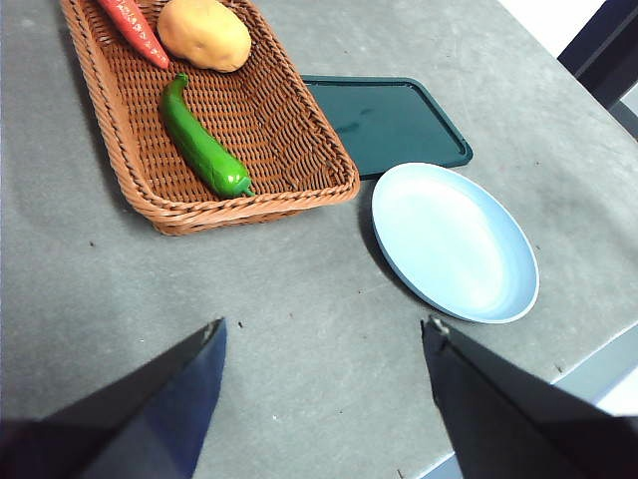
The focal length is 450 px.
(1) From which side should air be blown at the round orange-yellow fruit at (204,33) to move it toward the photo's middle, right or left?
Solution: Left
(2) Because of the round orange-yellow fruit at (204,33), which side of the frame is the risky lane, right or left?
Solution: Left
